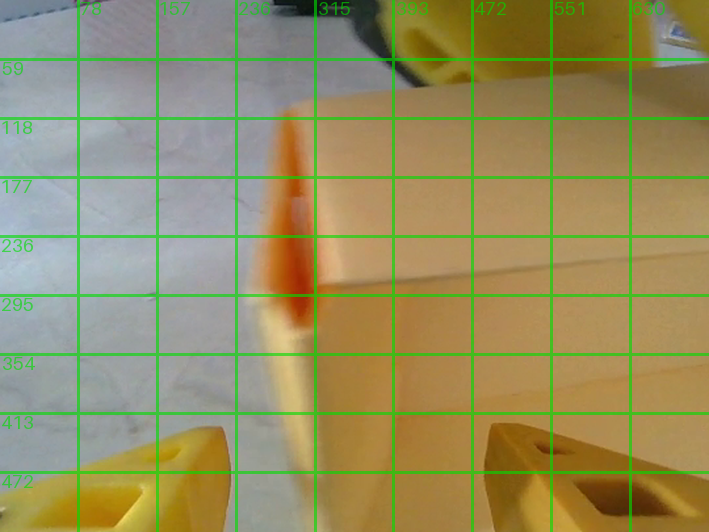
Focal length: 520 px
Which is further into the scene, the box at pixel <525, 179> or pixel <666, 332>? pixel <666, 332>
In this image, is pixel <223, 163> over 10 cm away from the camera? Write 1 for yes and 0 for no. 1
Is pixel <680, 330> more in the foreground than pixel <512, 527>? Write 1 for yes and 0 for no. 0
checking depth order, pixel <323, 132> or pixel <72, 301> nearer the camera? pixel <323, 132>
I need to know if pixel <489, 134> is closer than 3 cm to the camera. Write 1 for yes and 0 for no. 0
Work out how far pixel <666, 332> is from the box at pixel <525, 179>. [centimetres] 10.6 cm
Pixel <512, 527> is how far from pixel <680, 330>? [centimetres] 9.4 cm
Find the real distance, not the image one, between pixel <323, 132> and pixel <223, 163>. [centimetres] 19.5 cm
